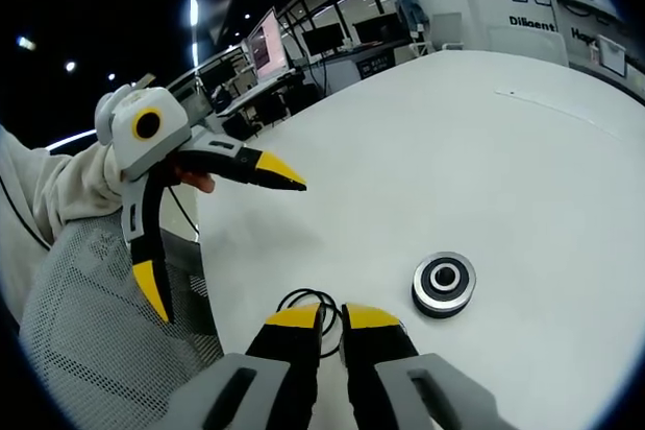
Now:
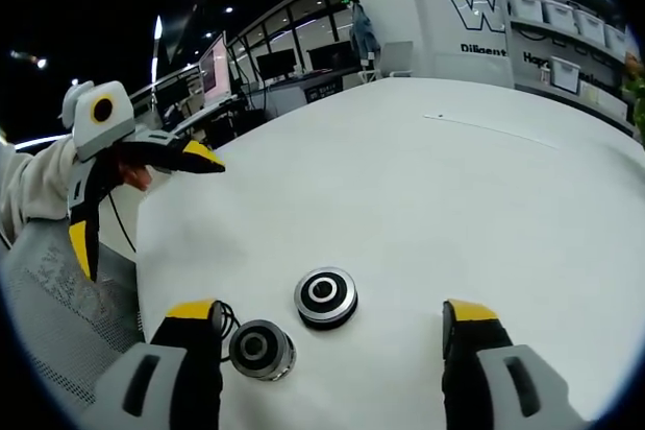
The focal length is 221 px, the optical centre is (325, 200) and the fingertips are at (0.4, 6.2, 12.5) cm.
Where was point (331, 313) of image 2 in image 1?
[452, 302]
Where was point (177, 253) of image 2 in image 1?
[244, 242]
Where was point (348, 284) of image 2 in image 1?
[469, 272]
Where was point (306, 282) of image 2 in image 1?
[426, 267]
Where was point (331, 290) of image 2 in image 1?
[454, 278]
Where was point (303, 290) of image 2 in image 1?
[424, 276]
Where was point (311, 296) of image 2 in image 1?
[432, 283]
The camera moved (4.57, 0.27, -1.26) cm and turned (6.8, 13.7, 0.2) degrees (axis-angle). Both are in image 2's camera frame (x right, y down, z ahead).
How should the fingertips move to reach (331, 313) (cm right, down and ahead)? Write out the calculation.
Match in image 1: (452, 302)
Lens distortion: too large to triangulate
Depth by eye ≈ 12.2 cm
Right of the camera ≈ 0.3 cm
Down from the camera ≈ 6.8 cm
Offset = (right, down, depth) - fingertips = (0.3, 6.8, 12.2) - (0.4, 6.2, 12.5) = (-0.1, 0.6, -0.3) cm
Between the fingers? yes
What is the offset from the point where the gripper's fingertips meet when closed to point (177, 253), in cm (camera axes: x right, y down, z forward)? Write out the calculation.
Match in image 1: (244, 242)
Lens distortion: too large to triangulate
Depth by eye ≈ 23.0 cm
Right of the camera ≈ -18.9 cm
Down from the camera ≈ 6.7 cm
Offset = (right, down, depth) - fingertips = (-18.9, 6.7, 23.0) - (0.4, 6.2, 12.5) = (-19.3, 0.5, 10.5) cm
Between the fingers? no
